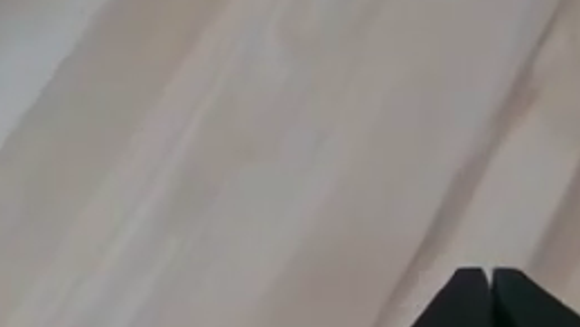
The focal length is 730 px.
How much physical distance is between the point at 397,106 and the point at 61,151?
15.4 cm

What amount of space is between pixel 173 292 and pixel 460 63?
0.169 m

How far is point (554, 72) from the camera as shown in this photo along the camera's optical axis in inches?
13.37

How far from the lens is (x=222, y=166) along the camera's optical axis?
0.343 metres

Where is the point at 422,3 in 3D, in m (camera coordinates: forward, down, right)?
(0.351, -0.078, 0.065)

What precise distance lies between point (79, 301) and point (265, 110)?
11.7cm

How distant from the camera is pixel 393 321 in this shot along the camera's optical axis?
0.323m

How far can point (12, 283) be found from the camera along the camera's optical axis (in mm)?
341

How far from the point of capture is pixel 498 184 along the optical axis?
1.085 ft

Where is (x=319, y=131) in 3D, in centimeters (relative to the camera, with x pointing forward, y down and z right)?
(34.2, -1.5, 1.5)

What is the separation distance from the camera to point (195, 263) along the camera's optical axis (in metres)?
0.335

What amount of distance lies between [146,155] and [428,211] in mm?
131

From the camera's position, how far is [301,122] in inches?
13.54

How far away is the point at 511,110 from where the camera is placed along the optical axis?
0.337 m

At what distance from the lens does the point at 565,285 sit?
31.9cm

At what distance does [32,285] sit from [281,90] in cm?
13.8

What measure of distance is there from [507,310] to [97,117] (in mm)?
291

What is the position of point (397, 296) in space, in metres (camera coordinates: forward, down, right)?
(0.325, 0.060, 0.049)
